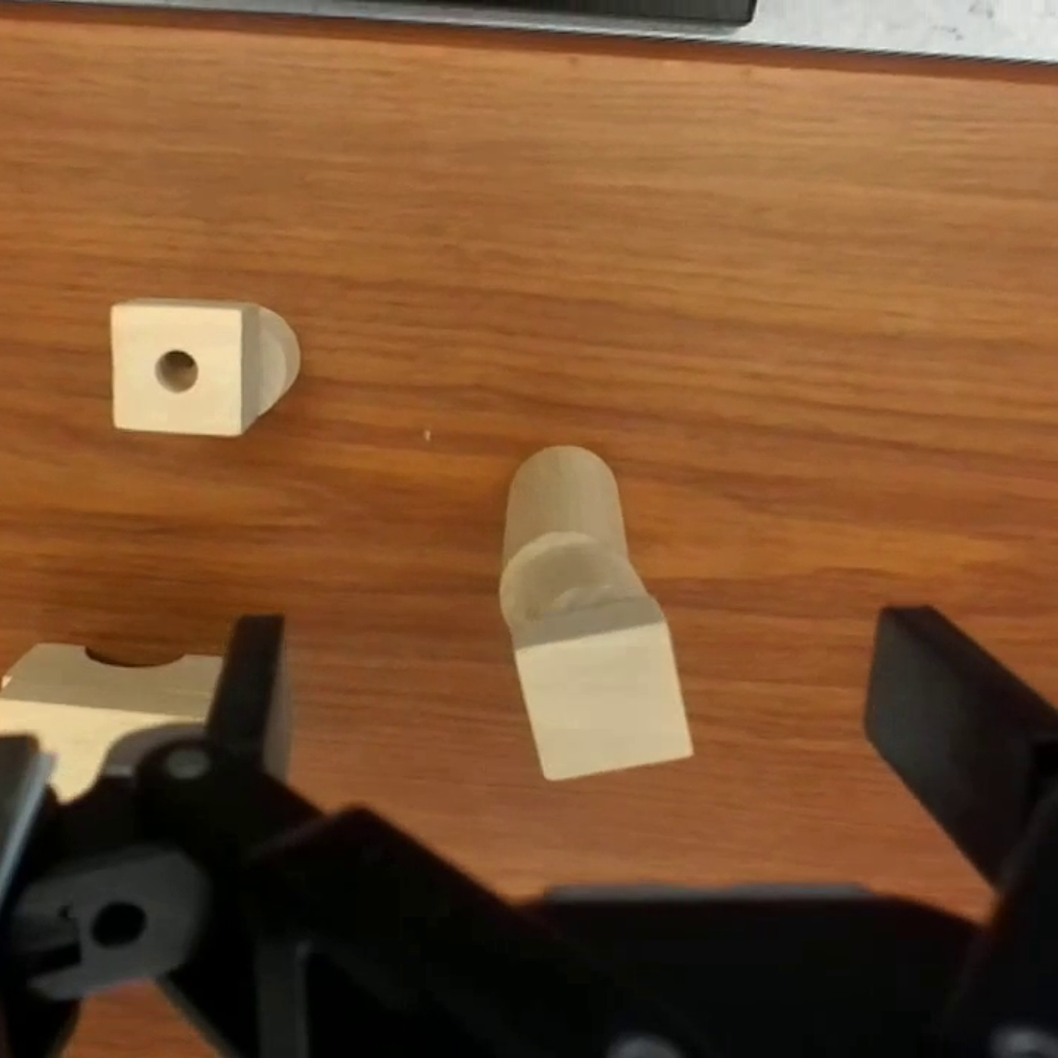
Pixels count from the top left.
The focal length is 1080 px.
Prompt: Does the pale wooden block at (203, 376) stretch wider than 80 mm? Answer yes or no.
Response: No

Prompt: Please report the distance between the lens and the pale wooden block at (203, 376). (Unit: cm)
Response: 25.1

